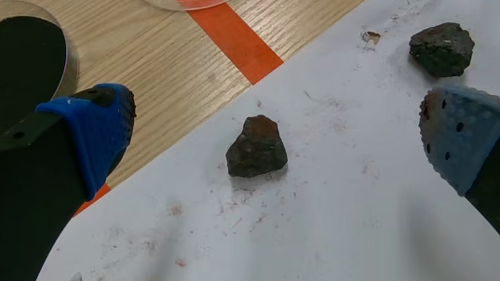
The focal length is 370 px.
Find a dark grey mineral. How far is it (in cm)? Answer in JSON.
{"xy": [441, 47], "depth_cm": 16.2}
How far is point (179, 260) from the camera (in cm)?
14.8
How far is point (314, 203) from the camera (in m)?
0.154
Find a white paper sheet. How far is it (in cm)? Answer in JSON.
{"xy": [360, 233], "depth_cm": 14.8}
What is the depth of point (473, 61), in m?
0.174
